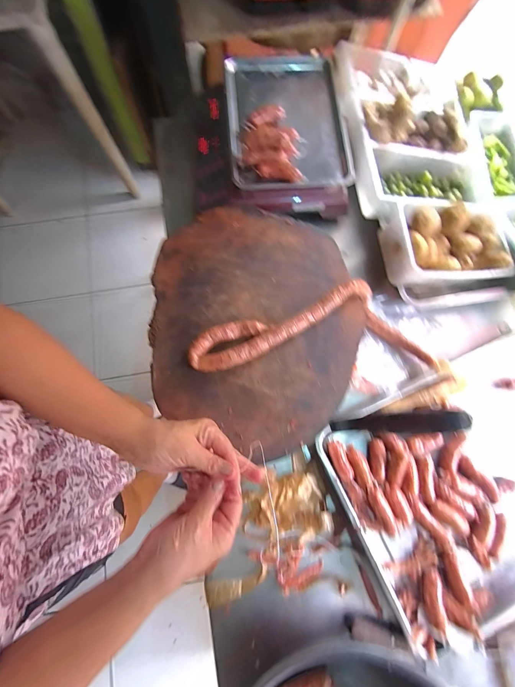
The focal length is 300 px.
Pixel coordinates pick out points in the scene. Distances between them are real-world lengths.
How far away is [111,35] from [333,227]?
104.8cm

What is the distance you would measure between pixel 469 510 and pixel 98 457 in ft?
2.11

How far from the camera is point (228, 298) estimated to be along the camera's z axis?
535mm

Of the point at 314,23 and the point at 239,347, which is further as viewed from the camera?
the point at 314,23

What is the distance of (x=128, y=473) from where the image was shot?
52.7 centimetres

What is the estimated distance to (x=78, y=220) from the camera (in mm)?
1383

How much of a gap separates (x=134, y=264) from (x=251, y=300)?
3.540 ft

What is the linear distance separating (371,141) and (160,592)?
30.35 inches

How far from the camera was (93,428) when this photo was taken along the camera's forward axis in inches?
12.82

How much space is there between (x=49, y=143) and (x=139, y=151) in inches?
16.09

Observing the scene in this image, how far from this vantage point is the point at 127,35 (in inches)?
38.65

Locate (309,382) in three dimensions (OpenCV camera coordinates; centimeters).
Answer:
(8.9, 6.6, 50.7)

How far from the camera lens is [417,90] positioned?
0.69 metres

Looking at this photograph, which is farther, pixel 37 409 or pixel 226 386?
pixel 226 386

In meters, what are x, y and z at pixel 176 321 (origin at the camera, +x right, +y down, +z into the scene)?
(-0.140, -0.039, 0.516)

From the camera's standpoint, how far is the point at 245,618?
505 mm

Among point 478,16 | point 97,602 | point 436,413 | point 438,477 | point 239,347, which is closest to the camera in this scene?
point 436,413

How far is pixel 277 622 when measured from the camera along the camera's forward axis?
0.51m

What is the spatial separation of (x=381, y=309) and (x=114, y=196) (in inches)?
52.67

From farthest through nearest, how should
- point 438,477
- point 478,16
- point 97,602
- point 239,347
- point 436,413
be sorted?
point 478,16 > point 438,477 > point 239,347 > point 97,602 > point 436,413

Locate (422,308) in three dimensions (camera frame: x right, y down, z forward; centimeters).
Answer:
(33.6, -7.1, 60.5)

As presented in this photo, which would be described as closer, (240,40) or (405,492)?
(405,492)

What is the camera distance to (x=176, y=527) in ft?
1.00
